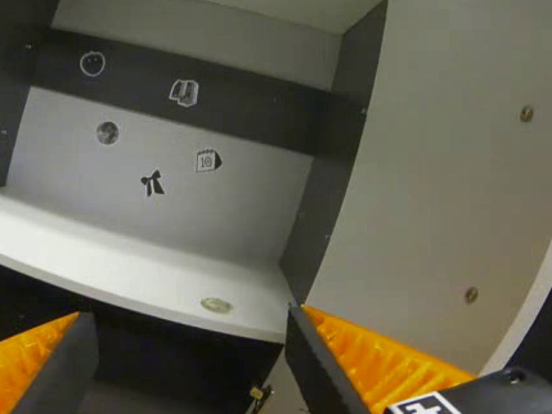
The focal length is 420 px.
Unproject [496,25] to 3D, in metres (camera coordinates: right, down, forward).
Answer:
(0.137, -0.109, 0.194)

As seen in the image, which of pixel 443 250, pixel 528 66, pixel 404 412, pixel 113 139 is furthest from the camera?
pixel 113 139

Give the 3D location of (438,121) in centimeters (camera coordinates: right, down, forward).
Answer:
(11.3, -6.0, 26.1)

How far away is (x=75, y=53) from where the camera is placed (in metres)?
0.552

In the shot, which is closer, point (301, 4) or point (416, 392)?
point (416, 392)

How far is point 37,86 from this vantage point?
55.4 centimetres

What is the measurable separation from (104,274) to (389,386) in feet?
1.279

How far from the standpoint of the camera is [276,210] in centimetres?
66.2

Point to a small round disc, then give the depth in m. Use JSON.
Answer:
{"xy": [215, 304], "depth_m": 0.458}

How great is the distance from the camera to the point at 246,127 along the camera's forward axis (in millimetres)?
623

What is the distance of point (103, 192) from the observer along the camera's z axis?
61.4 centimetres

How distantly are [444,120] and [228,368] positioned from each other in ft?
2.009

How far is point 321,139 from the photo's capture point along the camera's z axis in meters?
0.624

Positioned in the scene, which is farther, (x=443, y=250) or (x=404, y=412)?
(x=443, y=250)

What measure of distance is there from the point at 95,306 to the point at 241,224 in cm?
32.1

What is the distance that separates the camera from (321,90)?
0.627 m

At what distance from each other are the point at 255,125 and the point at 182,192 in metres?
0.166

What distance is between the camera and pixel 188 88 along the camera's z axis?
595 mm
